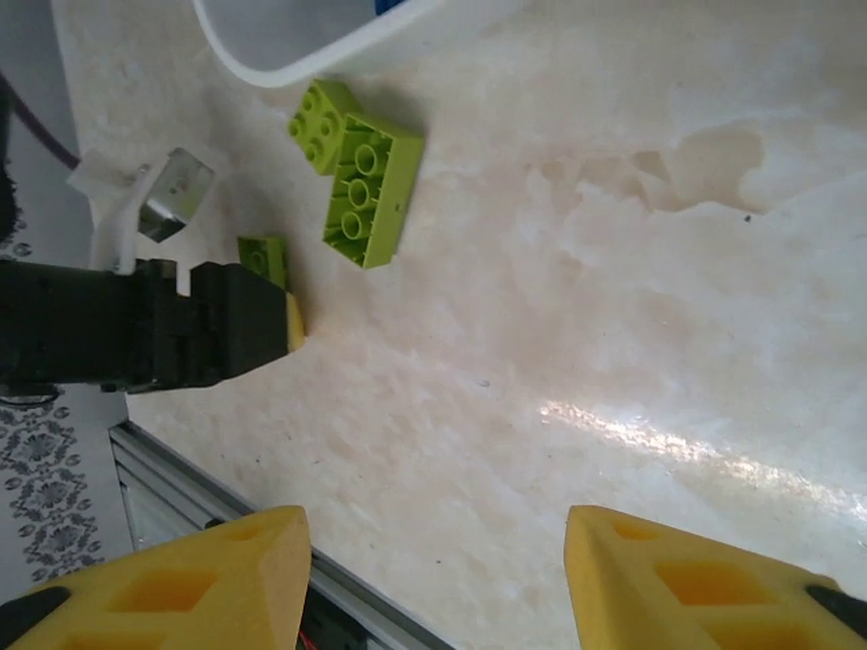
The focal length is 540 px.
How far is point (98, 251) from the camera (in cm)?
28.4
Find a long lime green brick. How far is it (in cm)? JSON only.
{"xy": [381, 155], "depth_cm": 23.4}
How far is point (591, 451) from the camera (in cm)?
22.9
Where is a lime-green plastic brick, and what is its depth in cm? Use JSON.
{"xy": [317, 127], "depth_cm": 25.1}
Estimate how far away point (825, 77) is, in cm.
15.0
